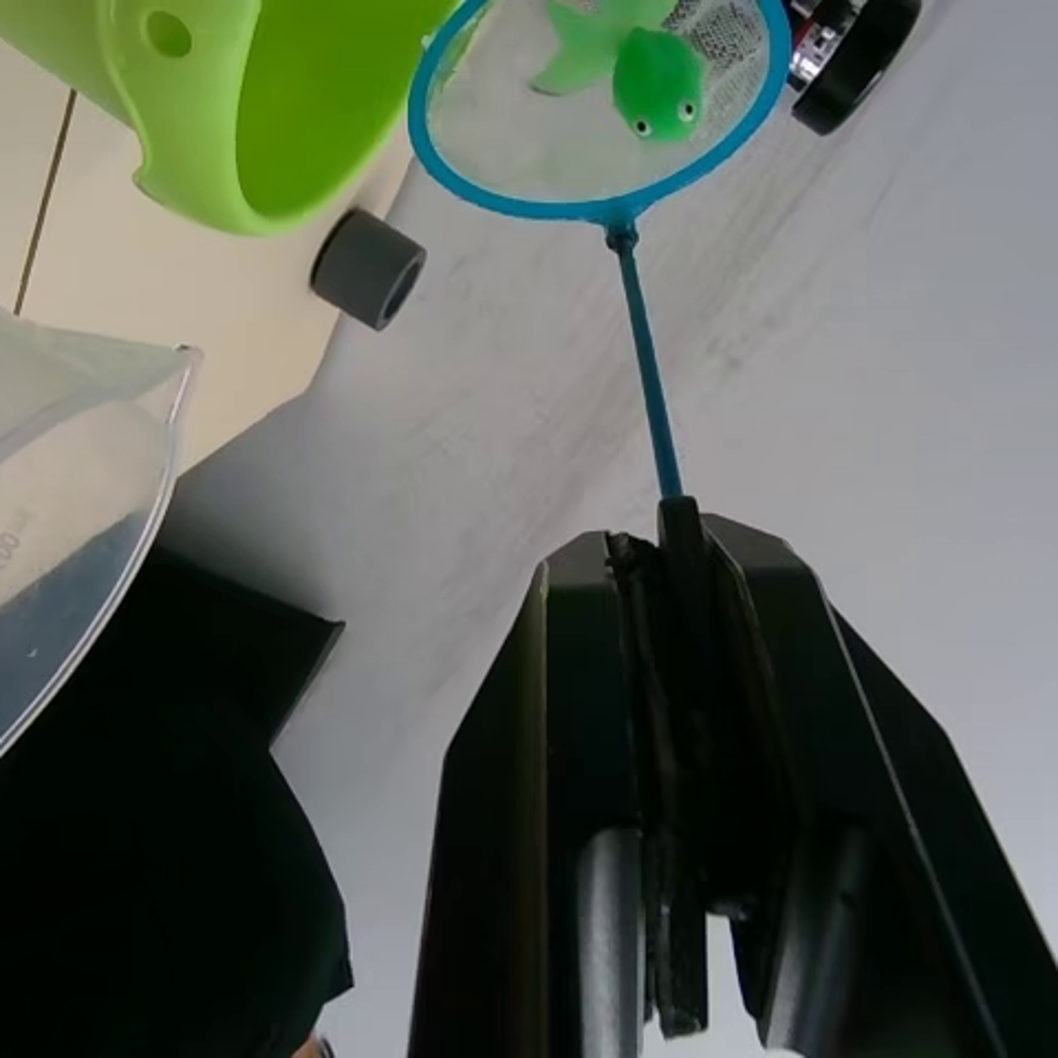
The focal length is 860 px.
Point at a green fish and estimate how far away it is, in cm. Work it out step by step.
Location: (653, 80)
Edges: (541, 70), (704, 70)
Apparent size = 704 - 541 = 163 px
Actual size ≈ 3.3 cm
Depth = focal length × actual size / apparent size = 860 × 3.3 / 163 = 17.4 cm
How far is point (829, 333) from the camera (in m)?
0.604
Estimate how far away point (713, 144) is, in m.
0.171
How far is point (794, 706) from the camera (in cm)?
6.2
